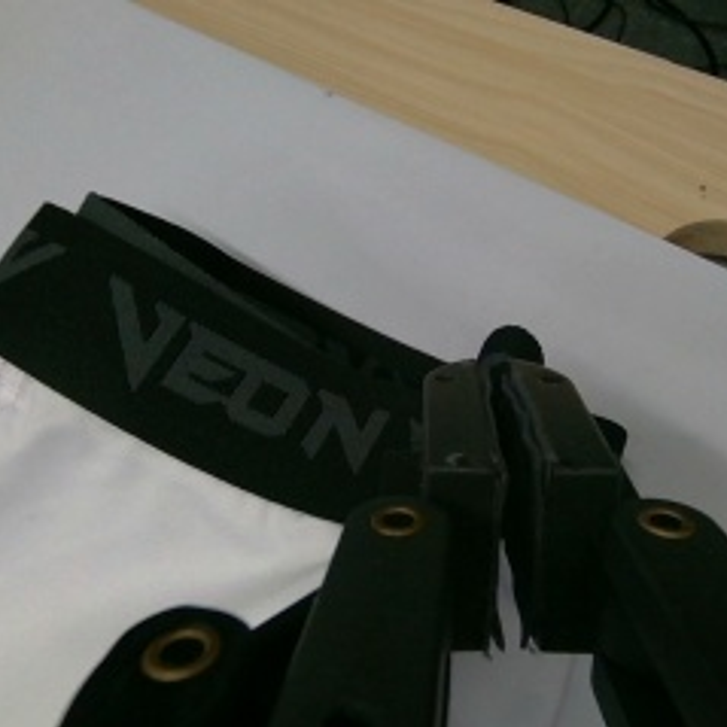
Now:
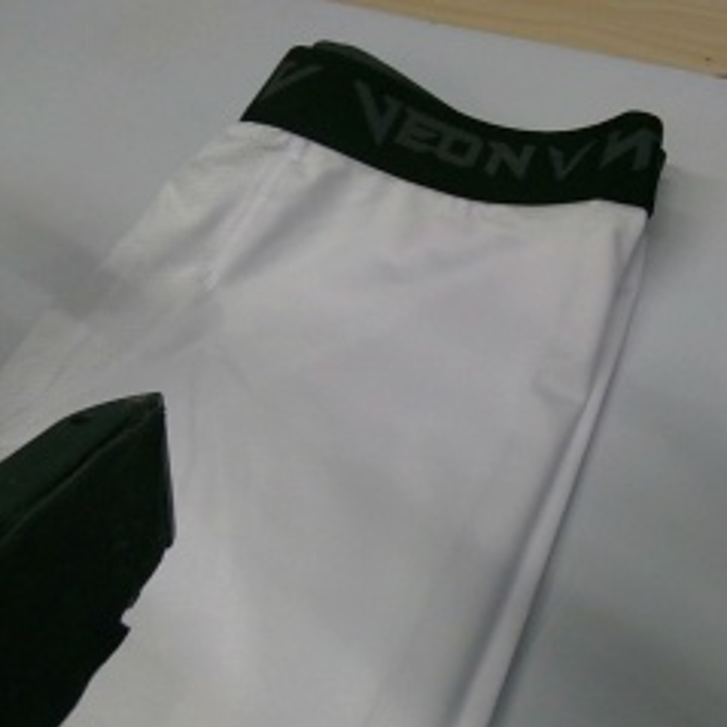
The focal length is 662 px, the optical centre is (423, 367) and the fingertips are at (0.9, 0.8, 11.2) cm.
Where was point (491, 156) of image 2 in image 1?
[316, 420]
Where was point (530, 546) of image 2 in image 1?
out of view
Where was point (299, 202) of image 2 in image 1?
[7, 476]
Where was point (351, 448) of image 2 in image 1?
out of view
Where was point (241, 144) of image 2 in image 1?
out of view
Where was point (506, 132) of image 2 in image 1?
[350, 378]
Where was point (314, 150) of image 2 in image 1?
[36, 390]
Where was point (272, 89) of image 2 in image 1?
out of view
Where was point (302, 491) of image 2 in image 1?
out of view
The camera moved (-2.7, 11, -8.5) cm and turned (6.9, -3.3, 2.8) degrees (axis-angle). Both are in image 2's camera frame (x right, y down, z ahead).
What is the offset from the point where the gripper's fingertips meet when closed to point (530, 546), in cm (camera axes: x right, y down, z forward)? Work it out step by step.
Same point in image 1: out of view, so can't triangulate
Estimated depth: about 16.8 cm
Right of the camera = (x - centre x) * depth / focal length = (530 - 423) * 16.8 / 662 = 2.7 cm
Down from the camera = (y - centre y) * depth / focal length = (546 - 367) * 16.8 / 662 = 4.5 cm
Offset = (right, down, depth) - fingertips = (2.7, 4.5, 16.8) - (0.9, 0.8, 11.2) = (1.8, 3.7, 5.6) cm
Is that point where the fingertips would close? no
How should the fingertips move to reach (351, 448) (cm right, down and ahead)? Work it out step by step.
Same point in image 1: out of view, so can't triangulate
Estimated depth: about 19.5 cm
Right of the camera = (x - centre x) * depth / focal length = (351 - 423) * 19.5 / 662 = -2.1 cm
Down from the camera = (y - centre y) * depth / focal length = (448 - 367) * 19.5 / 662 = 2.4 cm
Offset = (right, down, depth) - fingertips = (-2.1, 2.4, 19.5) - (0.9, 0.8, 11.2) = (-3.0, 1.6, 8.3) cm
Is that point where the fingertips would close? no
